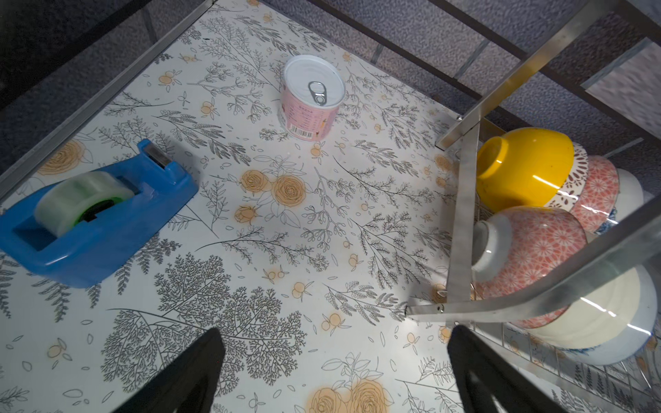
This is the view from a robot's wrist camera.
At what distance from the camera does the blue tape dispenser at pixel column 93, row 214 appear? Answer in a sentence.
It's about 16.7 cm away.
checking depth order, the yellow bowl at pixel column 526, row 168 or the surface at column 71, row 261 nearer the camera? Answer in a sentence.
The surface at column 71, row 261 is in front.
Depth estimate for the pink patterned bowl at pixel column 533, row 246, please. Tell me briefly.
Estimated at 19.6 cm.
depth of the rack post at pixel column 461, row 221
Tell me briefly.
Looks like 26.5 cm.
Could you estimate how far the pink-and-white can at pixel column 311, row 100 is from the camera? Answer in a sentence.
That's 26.0 cm.
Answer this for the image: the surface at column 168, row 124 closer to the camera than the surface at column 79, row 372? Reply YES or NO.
NO
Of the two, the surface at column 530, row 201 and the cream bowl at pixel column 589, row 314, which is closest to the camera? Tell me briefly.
The cream bowl at pixel column 589, row 314, I think.
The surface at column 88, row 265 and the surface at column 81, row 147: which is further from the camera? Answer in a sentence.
The surface at column 81, row 147 is the more distant one.
